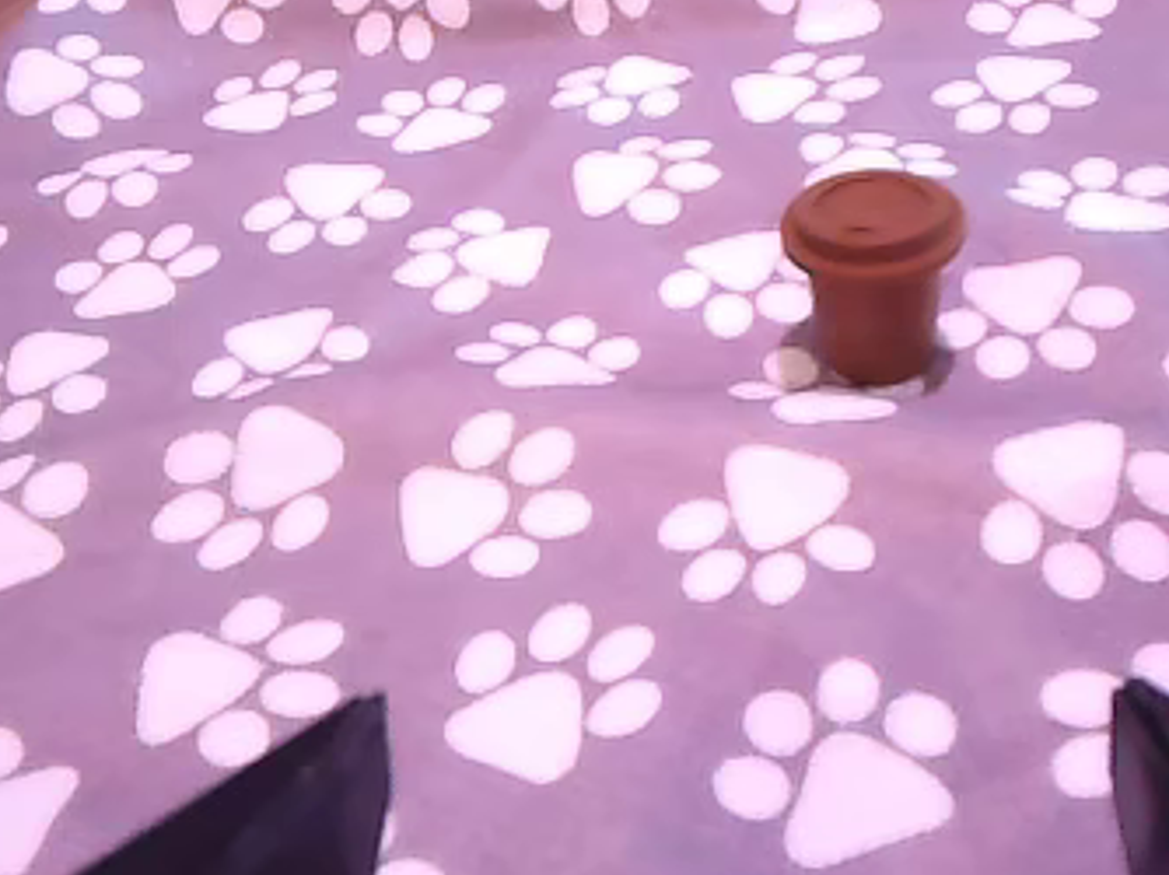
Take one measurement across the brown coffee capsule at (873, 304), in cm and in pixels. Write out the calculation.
Real size: about 3.6 cm
Edges: (873, 173), (873, 383)
Apparent size = 383 - 173 = 210 px
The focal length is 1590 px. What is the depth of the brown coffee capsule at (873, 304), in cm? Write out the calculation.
Depth = focal length * real size / apparent size = 1590 * 3.6 / 210 = 27.3 cm
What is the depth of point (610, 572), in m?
0.248
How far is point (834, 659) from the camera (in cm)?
22.9
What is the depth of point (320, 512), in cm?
26.5
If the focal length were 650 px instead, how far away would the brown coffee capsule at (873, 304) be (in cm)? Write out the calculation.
Depth = focal length * real size / apparent size = 650 * 3.6 / 210 = 11.1 cm
